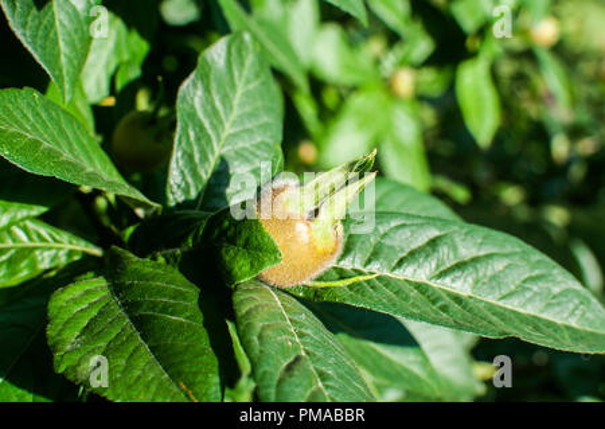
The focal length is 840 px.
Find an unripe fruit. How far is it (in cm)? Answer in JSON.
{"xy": [309, 219], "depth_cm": 22.8}
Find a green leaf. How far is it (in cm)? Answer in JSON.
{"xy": [225, 123], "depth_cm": 28.6}
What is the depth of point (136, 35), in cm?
31.4
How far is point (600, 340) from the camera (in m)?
0.25
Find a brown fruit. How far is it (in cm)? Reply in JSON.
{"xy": [299, 245], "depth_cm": 22.6}
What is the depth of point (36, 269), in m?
0.27
